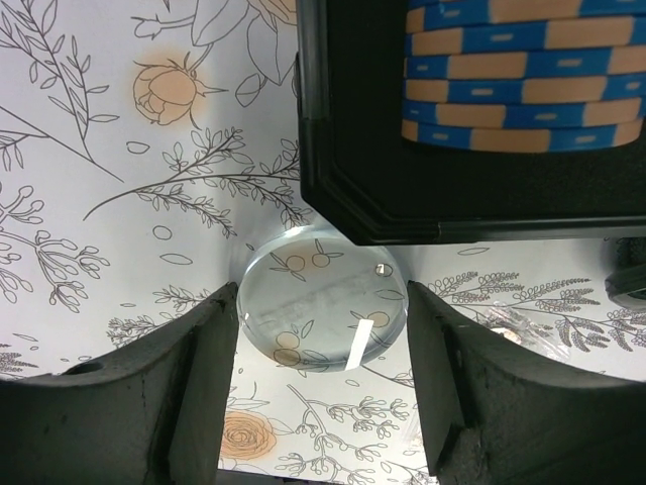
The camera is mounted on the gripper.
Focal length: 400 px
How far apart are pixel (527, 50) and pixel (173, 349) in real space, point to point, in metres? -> 0.084 m
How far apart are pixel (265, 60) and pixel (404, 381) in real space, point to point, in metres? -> 0.141 m
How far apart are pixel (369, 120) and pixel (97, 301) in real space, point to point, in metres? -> 0.136 m
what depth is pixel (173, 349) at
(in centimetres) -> 8.6 cm
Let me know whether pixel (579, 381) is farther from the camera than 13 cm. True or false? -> False
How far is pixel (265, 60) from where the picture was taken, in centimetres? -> 11.1 cm
